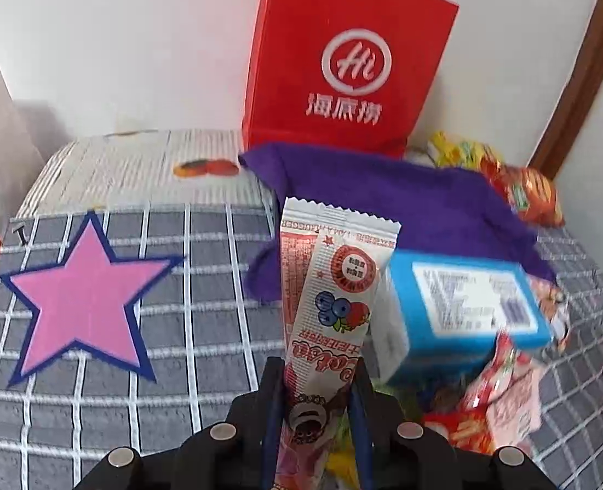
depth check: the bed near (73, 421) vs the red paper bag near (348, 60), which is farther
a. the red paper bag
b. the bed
a.
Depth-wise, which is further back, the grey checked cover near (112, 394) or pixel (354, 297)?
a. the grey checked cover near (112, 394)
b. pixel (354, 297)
a.
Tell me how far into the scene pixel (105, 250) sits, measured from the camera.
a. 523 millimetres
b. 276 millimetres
b.
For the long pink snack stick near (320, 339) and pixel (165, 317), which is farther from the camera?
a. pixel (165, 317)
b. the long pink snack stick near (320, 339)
a.
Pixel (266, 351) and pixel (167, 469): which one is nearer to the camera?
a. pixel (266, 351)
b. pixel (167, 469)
b.
